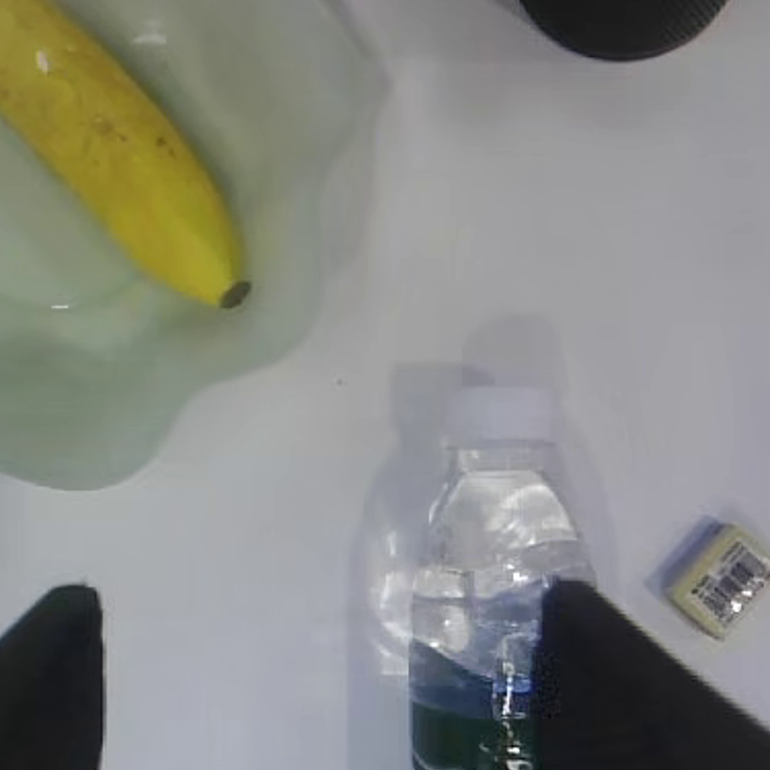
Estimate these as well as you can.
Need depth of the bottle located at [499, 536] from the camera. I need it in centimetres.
About 29.7 centimetres.

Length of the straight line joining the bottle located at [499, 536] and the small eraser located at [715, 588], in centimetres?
I get 8.2 centimetres.

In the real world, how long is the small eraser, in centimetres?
It comes to about 3.2 centimetres.

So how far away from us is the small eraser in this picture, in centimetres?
32.5 centimetres or so.

